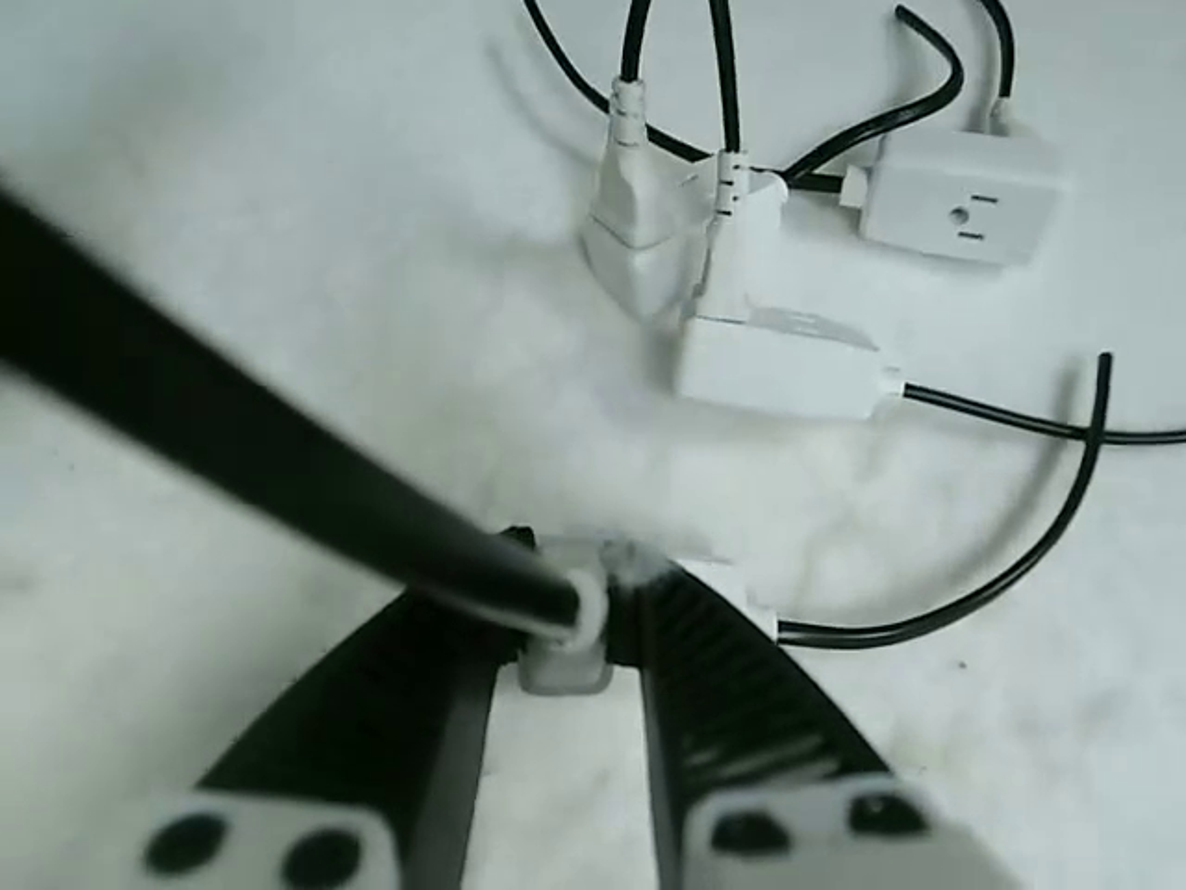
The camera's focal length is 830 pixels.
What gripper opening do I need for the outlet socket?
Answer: 3.3 cm
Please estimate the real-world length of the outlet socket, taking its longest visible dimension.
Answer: 4.8 cm
